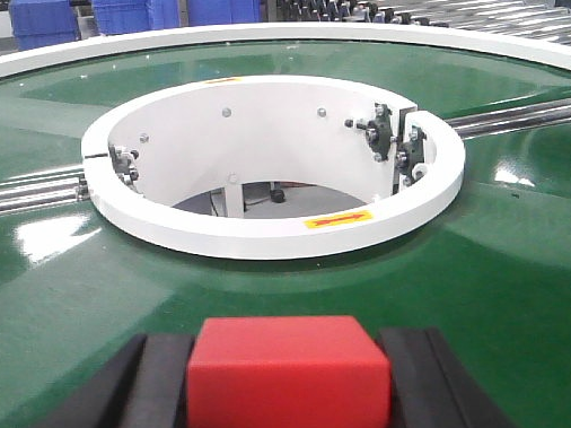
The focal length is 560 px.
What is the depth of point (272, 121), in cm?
118.7
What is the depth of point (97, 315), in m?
0.574
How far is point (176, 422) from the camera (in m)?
0.091
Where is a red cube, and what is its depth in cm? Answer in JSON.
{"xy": [289, 411], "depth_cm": 9.9}
